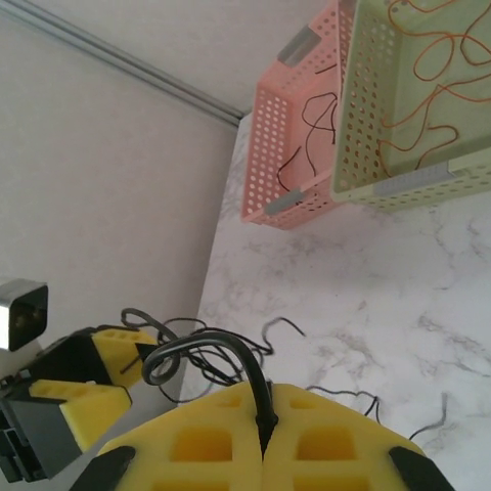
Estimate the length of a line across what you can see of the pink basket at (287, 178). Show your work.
Actual span ≈ 31.1 cm
Edge pixels: (287, 228), (304, 28)
Span in the image = √((304 - 287)² + (228 - 28)²) = 201 px
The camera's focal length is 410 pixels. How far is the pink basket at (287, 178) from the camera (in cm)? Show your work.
Distance from the camera = focal length × actual span / span in the image = 410 × 31.1 / 201 = 63.4 cm
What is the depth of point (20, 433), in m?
0.25
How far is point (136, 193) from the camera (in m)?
0.87
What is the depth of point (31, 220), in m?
0.75
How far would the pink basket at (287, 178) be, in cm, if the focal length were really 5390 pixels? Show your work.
Distance from the camera = focal length × actual span / span in the image = 5390 × 31.1 / 201 = 834.0 cm
